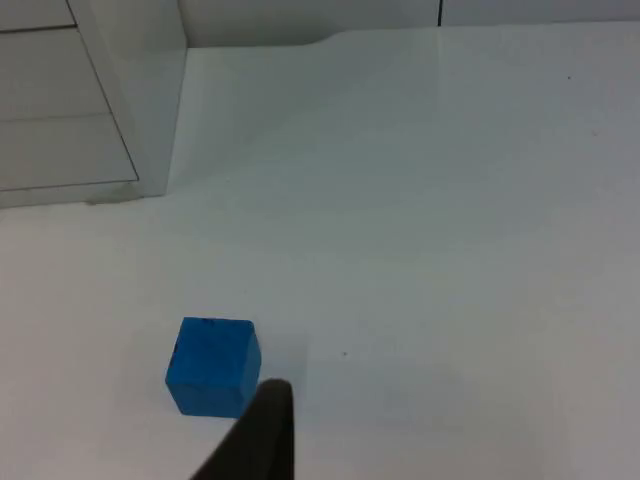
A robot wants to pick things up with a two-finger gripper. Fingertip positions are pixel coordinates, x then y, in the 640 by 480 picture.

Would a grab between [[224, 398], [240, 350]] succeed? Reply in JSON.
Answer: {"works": false, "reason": "too_narrow"}

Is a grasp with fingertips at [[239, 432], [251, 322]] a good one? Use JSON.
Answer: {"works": true}

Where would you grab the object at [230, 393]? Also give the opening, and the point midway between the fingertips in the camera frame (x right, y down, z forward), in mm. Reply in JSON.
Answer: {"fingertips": [[172, 423], [262, 329]], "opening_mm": 90, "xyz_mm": [-69, 81, 426]}

